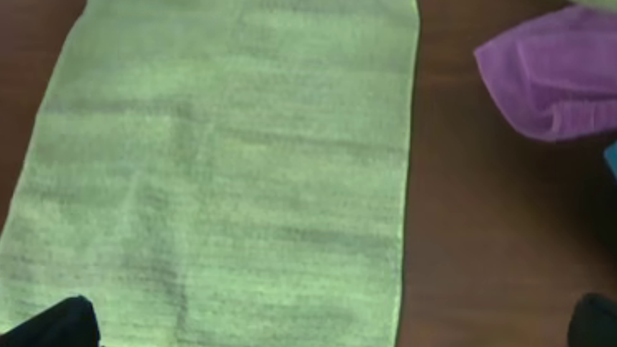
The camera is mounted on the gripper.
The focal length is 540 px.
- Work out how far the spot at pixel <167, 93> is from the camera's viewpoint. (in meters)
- 0.440 meters
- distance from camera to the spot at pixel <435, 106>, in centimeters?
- 40.3 centimeters
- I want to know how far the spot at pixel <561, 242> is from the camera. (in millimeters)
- 356 millimeters
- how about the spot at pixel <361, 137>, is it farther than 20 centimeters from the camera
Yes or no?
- yes
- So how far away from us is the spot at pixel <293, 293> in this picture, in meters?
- 0.370 meters
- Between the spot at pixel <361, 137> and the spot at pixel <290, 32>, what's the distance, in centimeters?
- 11.5 centimeters
